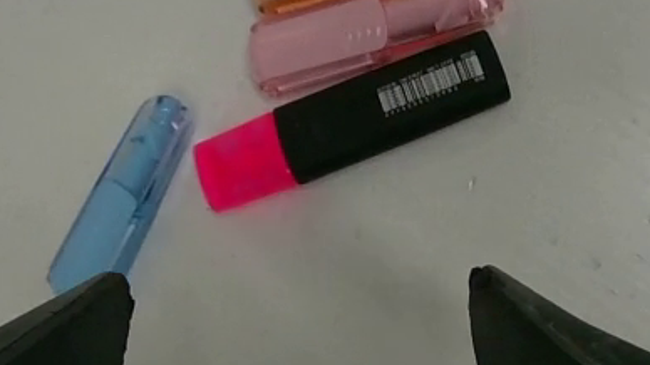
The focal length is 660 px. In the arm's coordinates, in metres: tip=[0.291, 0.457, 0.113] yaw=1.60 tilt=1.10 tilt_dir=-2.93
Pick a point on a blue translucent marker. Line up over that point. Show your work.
Blue translucent marker: pixel (108, 233)
Spot straight below the gripper: (385, 297)
Offset right in the picture ≈ -0.099 m
Offset up in the picture ≈ 0.025 m
Picture right, in the arm's axes = (cos(yaw), sin(yaw)) = (cos(1.60), sin(1.60)) = (-0.029, 1.000)
Picture up, in the arm's axes = (-sin(yaw), cos(yaw)) = (-1.000, -0.029)
Move = offset right · picture right + offset up · picture up = -0.099 · (-0.029, 1.000) + 0.025 · (-1.000, -0.029) = (-0.022, -0.100) m
Target = tip + move = (0.291, 0.457) + (-0.022, -0.100) = (0.269, 0.357) m
Distance to move = √((-0.022)² + (-0.100)²) = 0.102 m
Already lined up (within 0.02 m)? 0.102 ≥ 0.02, so no
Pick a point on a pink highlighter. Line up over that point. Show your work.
Pink highlighter: pixel (312, 49)
Spot straight below the gripper: (385, 297)
Offset right in the picture ≈ -0.017 m
Offset up in the picture ≈ 0.081 m
Picture right, in the arm's axes = (cos(yaw), sin(yaw)) = (cos(1.60), sin(1.60)) = (-0.029, 1.000)
Picture up, in the arm's axes = (-sin(yaw), cos(yaw)) = (-1.000, -0.029)
Move = offset right · picture right + offset up · picture up = -0.017 · (-0.029, 1.000) + 0.081 · (-1.000, -0.029) = (-0.081, -0.019) m
Target = tip + move = (0.291, 0.457) + (-0.081, -0.019) = (0.210, 0.438) m
Distance to move = √((-0.081)² + (-0.019)²) = 0.083 m
Already lined up (within 0.02 m)? 0.083 ≥ 0.02, so no
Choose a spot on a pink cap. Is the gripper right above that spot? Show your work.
Pink cap: pixel (242, 166)
Spot straight below the gripper: (385, 297)
Offset right in the picture ≈ -0.043 m
Offset up in the picture ≈ 0.043 m
Picture right, in the arm's axes = (cos(yaw), sin(yaw)) = (cos(1.60), sin(1.60)) = (-0.029, 1.000)
Picture up, in the arm's axes = (-sin(yaw), cos(yaw)) = (-1.000, -0.029)
Move = offset right · picture right + offset up · picture up = -0.043 · (-0.029, 1.000) + 0.043 · (-1.000, -0.029) = (-0.042, -0.044) m
Target = tip + move = (0.291, 0.457) + (-0.042, -0.044) = (0.249, 0.413) m
Distance to move = √((-0.042)² + (-0.044)²) = 0.061 m
Lined up (within 0.02 m)? 0.061 ≥ 0.02, so no
